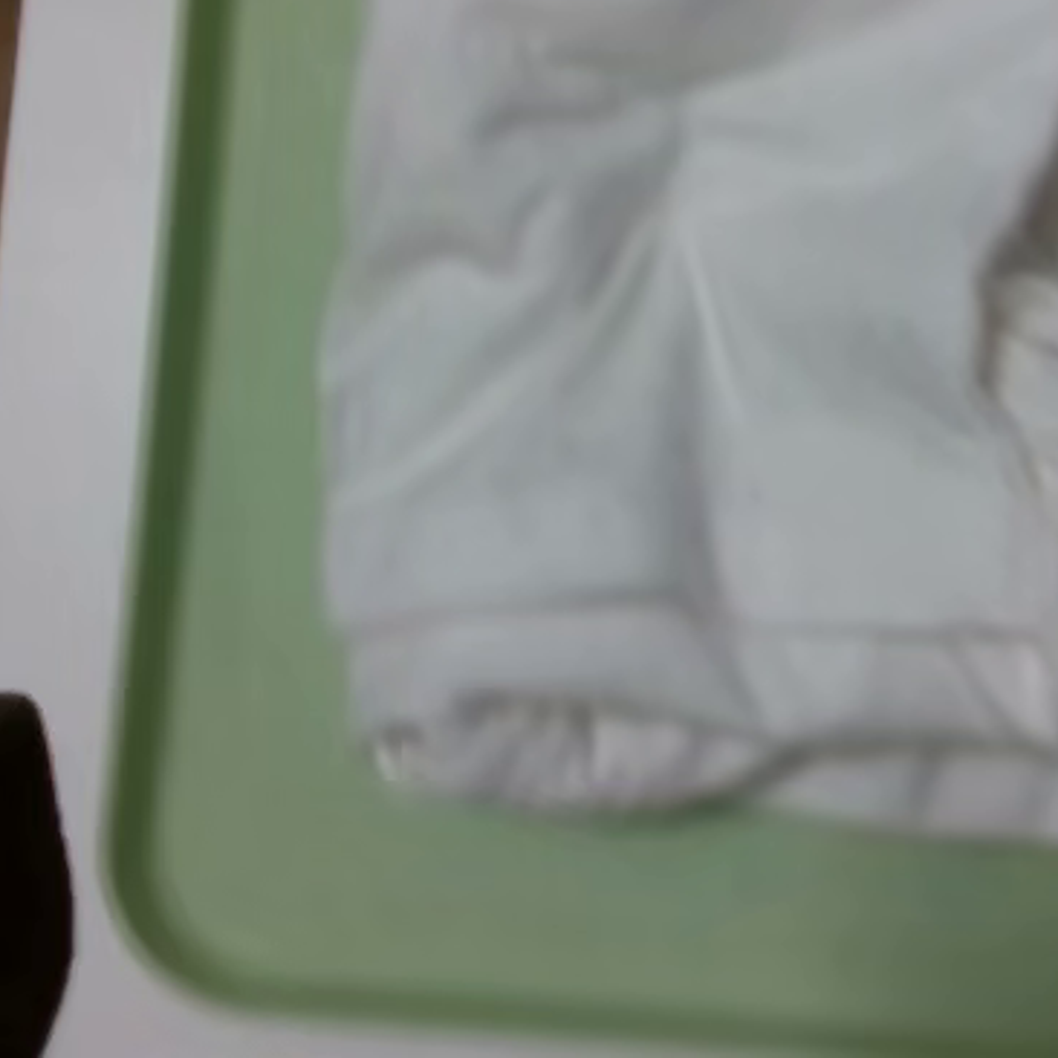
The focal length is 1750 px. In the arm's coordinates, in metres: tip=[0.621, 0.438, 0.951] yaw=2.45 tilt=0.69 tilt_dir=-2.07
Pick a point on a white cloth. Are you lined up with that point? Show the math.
White cloth: at (741, 481)
Spot straight below the gripper: (878, 833)
Error right in the picture: about -0.020 m
Error up in the picture: about 0.057 m
Picture right, in the arm's axes = (cos(yaw), sin(yaw)) = (cos(2.45), sin(2.45)) = (-0.770, 0.638)
Picture up, in the arm's axes = (-sin(yaw), cos(yaw)) = (-0.638, -0.770)
Move = error right * picture right + error up * picture up = -0.020 * (-0.770, 0.638) + 0.057 * (-0.638, -0.770) = (-0.021, -0.057) m
Goal = tip + move = (0.621, 0.438) + (-0.021, -0.057) = (0.600, 0.381) m
Distance to move = sqrt((-0.021)^2 + (-0.057)^2) = 0.061 m
Lined up (within 0.02 m)? 0.061 >= 0.02, so no
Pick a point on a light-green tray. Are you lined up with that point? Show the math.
Light-green tray: at (304, 891)
Spot straight below the gripper: (878, 833)
Error right in the picture: about -0.101 m
Error up in the picture: about -0.008 m
Picture right, in the arm's axes = (cos(yaw), sin(yaw)) = (cos(2.45), sin(2.45)) = (-0.770, 0.638)
Picture up, in the arm's axes = (-sin(yaw), cos(yaw)) = (-0.638, -0.770)
Move = error right * picture right + error up * picture up = -0.101 * (-0.770, 0.638) + (-0.008) * (-0.638, -0.770) = (0.083, -0.058) m
Goal = tip + move = (0.621, 0.438) + (0.083, -0.058) = (0.704, 0.380) m
Distance to move = sqrt(0.083^2 + (-0.058)^2) = 0.101 m
Lined up (within 0.02 m)? 0.101 >= 0.02, so no
